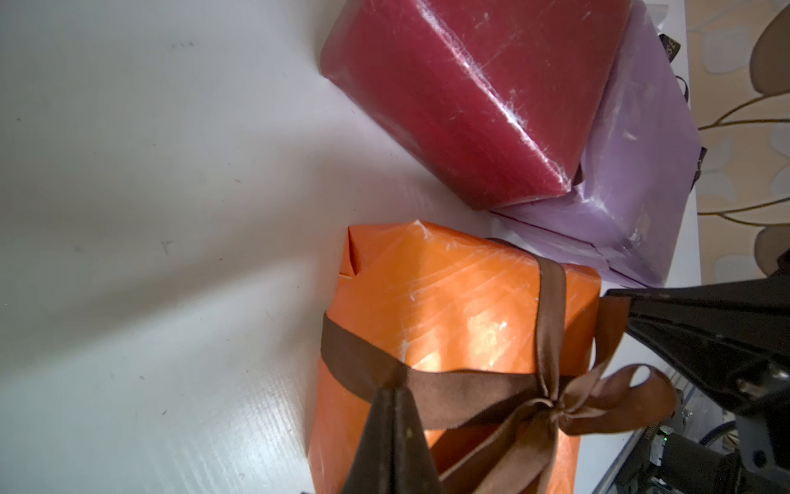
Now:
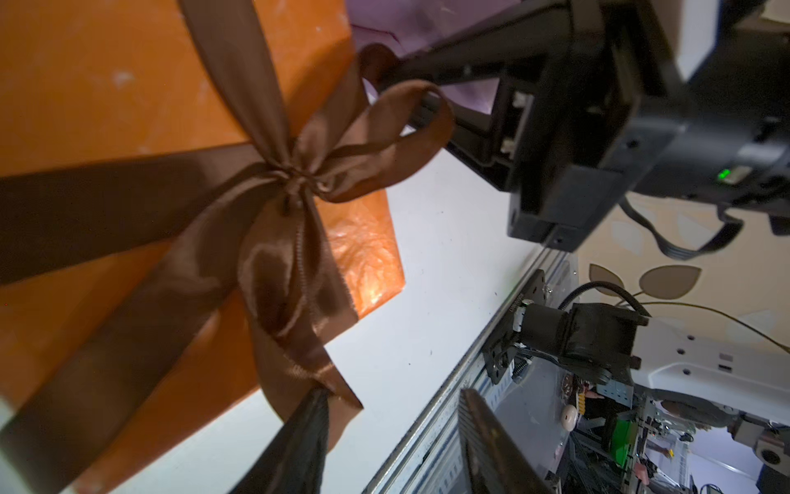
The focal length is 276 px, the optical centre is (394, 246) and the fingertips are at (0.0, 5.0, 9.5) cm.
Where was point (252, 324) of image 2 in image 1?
out of view
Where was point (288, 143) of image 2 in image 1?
[559, 384]
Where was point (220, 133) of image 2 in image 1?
[525, 365]
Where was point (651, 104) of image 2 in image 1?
out of view
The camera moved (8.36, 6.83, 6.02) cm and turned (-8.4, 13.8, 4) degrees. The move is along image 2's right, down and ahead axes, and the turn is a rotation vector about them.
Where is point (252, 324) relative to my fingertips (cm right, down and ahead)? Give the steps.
Same point in image 1: out of view, so can't triangulate
Estimated depth ≈ 9.3 cm
Right of the camera = (x − centre x) × depth / focal length = (252 − 394) × 9.3 / 276 = -4.8 cm
Down from the camera = (y − centre y) × depth / focal length = (324 − 246) × 9.3 / 276 = 2.6 cm
From the fingertips = (right, down, depth) − fingertips = (-4.8, 2.6, 9.3) − (0.0, 5.0, 9.5) = (-4.8, -2.4, -0.2) cm
Between the fingers? no
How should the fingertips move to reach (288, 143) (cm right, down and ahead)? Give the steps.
Same point in image 1: (559, 384)
Lens distortion: small
Without the rotation = (559, 384) rotated by (8.4, -13.8, -4) degrees = (479, 318)
Shift in x = 479 − 288 = 191 px
Pixels from centre = 479 − 394 = 85 px
Depth = (focal length × move right − pixels from centre × move ahead) / shift = (276 × 8.36 − 85 × 6.02) / 191 = (2307.36 − 511.7) / 191 = 1795.66 / 191 = 9.4 cm
Right of the camera ≈ -3.6 cm
Down from the camera ≈ -3.3 cm
From the fingertips = (right, down, depth) − fingertips = (-3.6, -3.3, 9.4) − (0.0, 5.0, 9.5) = (-3.6, -8.3, -0.1) cm
Between the fingers? no
